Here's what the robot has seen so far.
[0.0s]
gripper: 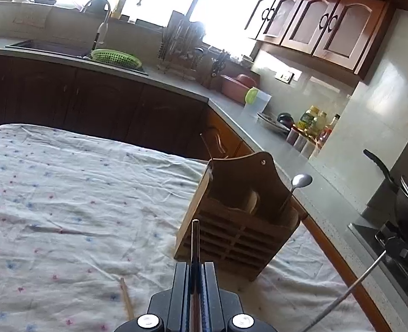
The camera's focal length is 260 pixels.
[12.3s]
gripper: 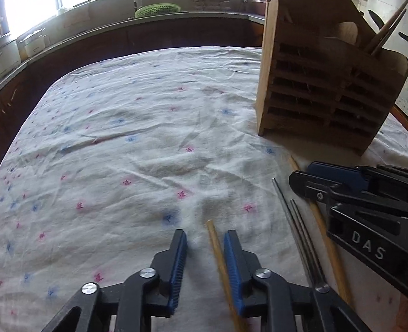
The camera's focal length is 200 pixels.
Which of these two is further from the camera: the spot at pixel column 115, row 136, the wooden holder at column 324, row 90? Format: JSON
{"result": "spot at pixel column 115, row 136"}
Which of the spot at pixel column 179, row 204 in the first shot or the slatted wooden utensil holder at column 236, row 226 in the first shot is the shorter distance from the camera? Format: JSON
{"result": "slatted wooden utensil holder at column 236, row 226 in the first shot"}
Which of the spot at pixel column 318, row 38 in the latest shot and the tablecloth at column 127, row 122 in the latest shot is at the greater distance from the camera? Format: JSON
{"result": "tablecloth at column 127, row 122 in the latest shot"}
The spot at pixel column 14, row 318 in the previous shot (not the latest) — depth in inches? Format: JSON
{"result_in": 7.8}
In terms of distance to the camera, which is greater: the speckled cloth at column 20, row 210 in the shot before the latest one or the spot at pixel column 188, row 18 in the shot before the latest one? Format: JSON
{"result": "spot at pixel column 188, row 18 in the shot before the latest one"}
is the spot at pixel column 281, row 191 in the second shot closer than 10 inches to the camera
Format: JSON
{"result": true}
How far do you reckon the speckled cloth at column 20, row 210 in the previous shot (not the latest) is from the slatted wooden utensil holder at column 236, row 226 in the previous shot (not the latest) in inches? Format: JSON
{"result_in": 13.3}
